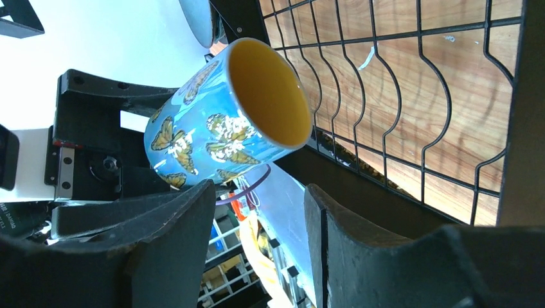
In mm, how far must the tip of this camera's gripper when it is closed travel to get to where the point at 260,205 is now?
758

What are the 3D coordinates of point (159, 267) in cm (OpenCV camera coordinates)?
(-3.0, 3.2, 7.5)

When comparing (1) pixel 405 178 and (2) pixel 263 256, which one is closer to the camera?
(1) pixel 405 178

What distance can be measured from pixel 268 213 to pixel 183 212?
0.744 metres

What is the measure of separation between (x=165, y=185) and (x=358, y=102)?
20.3 centimetres

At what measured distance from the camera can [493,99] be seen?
15.6 centimetres

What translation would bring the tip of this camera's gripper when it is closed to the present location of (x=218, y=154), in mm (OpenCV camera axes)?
(-27, -17, 31)

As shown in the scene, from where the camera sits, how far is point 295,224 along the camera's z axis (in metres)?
0.609

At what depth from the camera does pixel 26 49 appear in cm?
59.0

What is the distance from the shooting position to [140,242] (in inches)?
2.61

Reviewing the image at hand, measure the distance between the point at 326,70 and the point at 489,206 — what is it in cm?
18.5

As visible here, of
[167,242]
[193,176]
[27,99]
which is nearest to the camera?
[167,242]

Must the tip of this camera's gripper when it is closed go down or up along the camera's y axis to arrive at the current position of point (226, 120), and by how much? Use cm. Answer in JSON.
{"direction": "up", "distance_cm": 3.7}

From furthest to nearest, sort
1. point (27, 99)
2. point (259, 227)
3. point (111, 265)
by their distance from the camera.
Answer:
point (259, 227), point (27, 99), point (111, 265)

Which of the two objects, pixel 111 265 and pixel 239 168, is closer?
pixel 111 265

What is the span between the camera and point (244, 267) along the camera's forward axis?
4.037 meters

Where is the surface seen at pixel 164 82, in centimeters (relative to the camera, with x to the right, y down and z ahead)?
(-28.6, -19.2, 75.1)

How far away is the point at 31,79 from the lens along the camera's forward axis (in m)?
0.618

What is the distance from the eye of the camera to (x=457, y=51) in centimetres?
16.3

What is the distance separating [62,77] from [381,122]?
0.892 feet

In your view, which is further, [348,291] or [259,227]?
[259,227]

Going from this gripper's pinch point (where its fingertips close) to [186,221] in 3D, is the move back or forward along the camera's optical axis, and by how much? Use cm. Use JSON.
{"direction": "back", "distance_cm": 5.2}

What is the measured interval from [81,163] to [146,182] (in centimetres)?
5.3

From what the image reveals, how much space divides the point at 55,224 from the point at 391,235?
8.20 inches

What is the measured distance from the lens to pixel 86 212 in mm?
194

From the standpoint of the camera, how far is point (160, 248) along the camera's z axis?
0.249 ft

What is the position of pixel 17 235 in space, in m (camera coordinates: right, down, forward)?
(-0.213, 0.070, 0.231)
